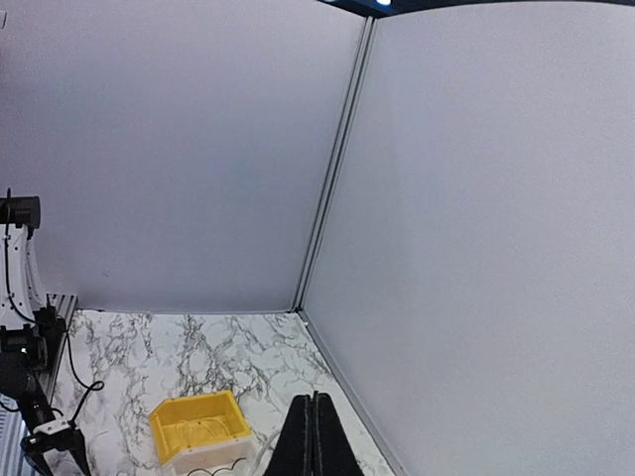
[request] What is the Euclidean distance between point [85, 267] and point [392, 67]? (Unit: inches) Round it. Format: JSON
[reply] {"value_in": 39}
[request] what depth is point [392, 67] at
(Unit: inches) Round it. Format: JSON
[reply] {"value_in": 30}
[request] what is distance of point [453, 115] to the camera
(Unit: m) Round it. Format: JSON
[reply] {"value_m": 0.59}
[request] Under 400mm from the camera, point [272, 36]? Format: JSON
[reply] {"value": false}
